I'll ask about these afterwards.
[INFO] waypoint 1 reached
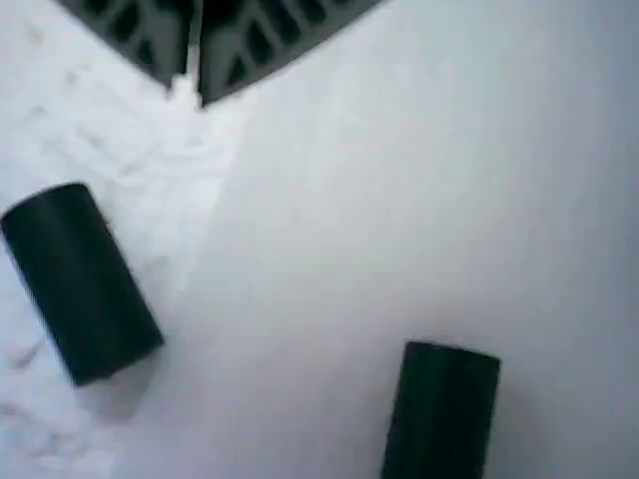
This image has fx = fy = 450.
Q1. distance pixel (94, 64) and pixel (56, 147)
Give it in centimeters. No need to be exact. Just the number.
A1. 4

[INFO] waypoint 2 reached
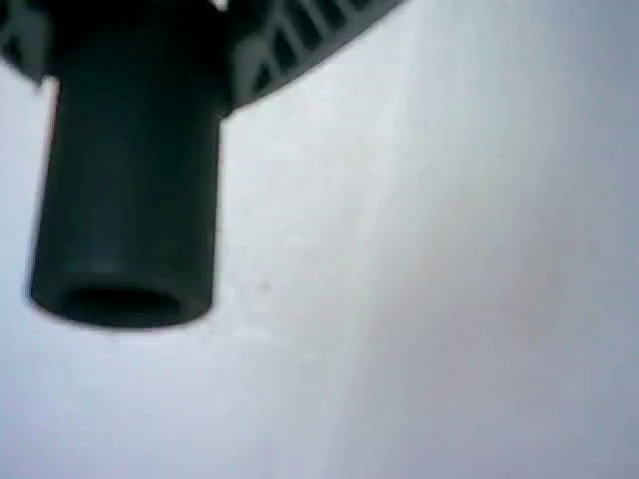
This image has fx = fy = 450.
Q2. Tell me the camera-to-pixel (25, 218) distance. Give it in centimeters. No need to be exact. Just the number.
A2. 28

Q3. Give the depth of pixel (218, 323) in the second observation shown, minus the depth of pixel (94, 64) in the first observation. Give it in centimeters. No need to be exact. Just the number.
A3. 9

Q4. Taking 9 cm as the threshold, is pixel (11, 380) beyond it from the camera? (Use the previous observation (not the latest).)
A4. Yes

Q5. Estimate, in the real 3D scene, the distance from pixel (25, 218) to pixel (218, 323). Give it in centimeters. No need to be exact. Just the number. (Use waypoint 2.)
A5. 14

